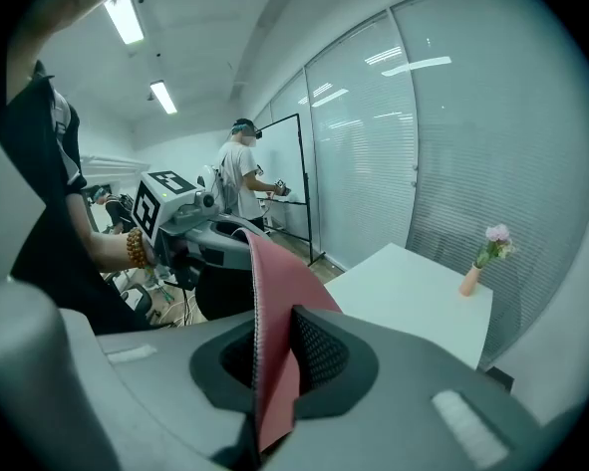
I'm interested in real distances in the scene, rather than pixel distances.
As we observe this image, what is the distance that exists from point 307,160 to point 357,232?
100.5cm

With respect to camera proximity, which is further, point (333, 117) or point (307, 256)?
point (307, 256)

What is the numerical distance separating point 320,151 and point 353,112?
0.55 meters

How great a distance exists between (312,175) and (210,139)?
3336mm

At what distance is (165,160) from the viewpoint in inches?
110.08

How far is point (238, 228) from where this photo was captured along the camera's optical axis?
0.634 ft

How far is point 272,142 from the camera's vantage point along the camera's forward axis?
1.48 meters

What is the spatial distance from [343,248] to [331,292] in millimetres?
1173

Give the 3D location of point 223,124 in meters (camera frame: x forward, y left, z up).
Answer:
(3.200, 1.856, 2.912)

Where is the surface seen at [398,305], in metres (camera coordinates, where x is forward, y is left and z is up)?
(0.442, -0.364, -0.246)

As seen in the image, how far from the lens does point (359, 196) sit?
1.24 meters

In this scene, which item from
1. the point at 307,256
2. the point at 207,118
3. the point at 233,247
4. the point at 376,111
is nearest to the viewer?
the point at 233,247

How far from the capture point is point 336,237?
5.587 feet

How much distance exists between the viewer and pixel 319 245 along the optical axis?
2.05 m

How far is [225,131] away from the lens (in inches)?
130.16

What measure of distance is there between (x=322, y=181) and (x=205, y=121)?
3692 mm

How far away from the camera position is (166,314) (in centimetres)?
126.0

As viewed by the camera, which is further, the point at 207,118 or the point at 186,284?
the point at 207,118

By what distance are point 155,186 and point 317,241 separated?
6.523 feet

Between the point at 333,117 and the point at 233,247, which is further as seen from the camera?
the point at 333,117

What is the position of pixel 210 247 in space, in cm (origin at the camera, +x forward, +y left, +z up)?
(14.1, 8.5, -1.2)

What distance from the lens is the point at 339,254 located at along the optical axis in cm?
175.6

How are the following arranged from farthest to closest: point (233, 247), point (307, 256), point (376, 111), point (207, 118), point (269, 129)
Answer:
point (207, 118) > point (307, 256) > point (269, 129) > point (376, 111) > point (233, 247)
